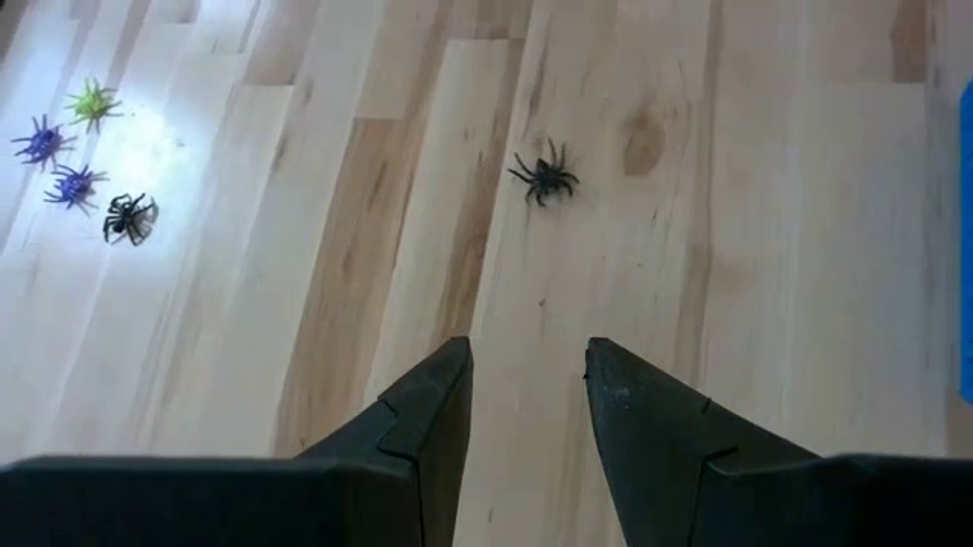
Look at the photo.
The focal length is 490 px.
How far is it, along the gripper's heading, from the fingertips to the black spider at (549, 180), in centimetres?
13.8 cm.
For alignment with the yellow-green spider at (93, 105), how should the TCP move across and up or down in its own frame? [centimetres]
27.0 cm to the left / 5.2 cm up.
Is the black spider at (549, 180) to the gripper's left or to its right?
Right.
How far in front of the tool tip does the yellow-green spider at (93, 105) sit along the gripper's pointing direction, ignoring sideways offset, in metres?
0.240 m.
